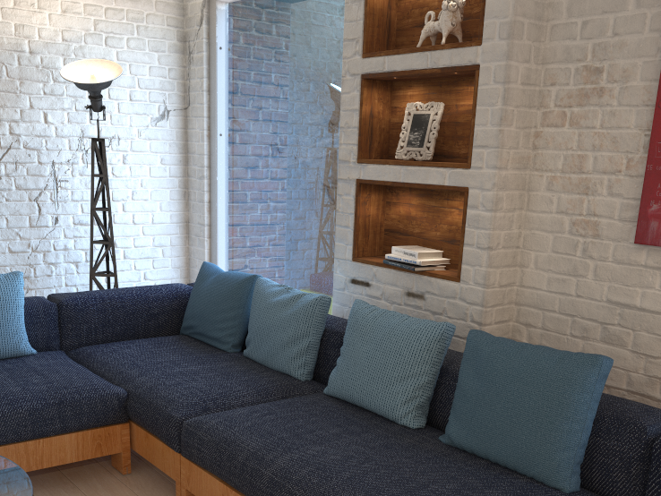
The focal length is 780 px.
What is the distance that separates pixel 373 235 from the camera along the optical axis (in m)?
3.75

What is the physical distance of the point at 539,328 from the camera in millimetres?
3087

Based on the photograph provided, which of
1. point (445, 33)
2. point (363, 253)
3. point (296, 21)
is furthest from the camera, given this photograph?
point (296, 21)

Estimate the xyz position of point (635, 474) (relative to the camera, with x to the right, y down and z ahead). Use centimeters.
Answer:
(92, 67, 228)

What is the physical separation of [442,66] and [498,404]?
1.42 meters

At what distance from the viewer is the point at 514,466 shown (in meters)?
2.38

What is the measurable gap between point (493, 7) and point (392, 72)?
1.81ft

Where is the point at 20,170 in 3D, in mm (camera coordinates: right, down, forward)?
(-1795, -437, 4646)

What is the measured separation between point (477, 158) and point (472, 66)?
1.09ft

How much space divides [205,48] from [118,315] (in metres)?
1.88

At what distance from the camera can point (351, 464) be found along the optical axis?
240cm

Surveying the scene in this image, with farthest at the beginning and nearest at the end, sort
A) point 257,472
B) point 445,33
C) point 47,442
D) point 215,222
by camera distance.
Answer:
point 215,222 > point 445,33 > point 47,442 > point 257,472

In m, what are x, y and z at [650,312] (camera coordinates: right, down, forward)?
(1.10, 0.22, 2.72)

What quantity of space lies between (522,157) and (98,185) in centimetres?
255

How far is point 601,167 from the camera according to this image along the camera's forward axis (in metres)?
2.88

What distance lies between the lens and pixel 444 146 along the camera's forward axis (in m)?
3.47

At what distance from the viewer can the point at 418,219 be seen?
3.61 m

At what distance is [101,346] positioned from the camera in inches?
151

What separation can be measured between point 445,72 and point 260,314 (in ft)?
4.27

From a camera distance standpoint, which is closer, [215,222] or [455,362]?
[455,362]

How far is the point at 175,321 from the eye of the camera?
13.8 ft

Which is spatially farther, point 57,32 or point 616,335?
point 57,32

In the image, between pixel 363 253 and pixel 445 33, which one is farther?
pixel 363 253
